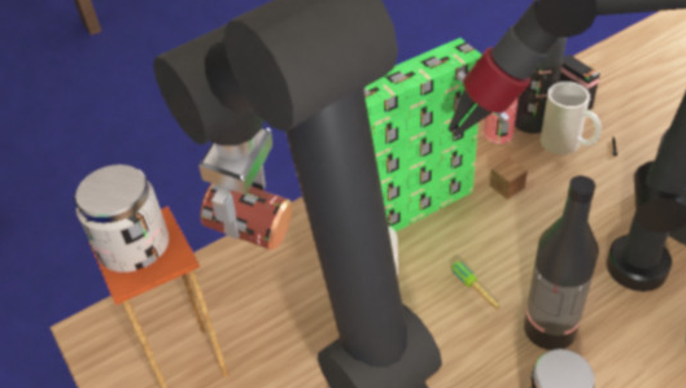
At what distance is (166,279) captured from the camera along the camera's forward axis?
2.917ft

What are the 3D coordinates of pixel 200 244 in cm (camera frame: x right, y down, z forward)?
(-43.0, 15.2, 231.9)

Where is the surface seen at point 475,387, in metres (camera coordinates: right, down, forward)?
(0.182, 0.265, 1.052)

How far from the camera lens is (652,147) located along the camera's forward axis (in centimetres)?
134.6

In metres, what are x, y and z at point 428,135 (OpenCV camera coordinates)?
(0.128, -0.088, 1.138)

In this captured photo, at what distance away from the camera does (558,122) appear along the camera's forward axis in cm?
129.9

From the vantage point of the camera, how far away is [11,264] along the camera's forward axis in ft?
7.600

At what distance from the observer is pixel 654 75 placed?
4.855 ft

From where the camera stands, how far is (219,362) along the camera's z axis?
3.478ft

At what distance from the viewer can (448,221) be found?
1260 mm

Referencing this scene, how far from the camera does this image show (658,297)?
1130mm

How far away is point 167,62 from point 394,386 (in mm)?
438

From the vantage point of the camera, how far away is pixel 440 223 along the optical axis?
4.123 feet

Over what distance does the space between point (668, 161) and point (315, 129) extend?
54.1cm
